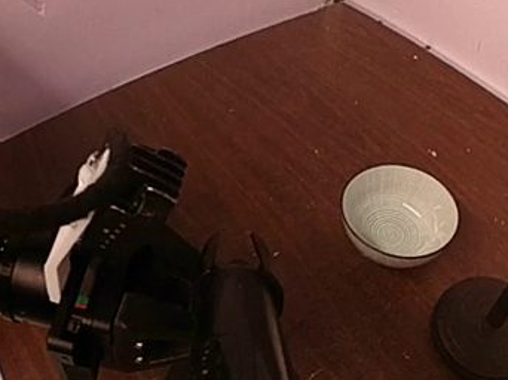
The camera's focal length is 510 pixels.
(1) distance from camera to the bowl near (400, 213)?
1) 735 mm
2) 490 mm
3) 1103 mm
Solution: 2)
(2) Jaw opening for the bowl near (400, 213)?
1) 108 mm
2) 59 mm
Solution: 1)
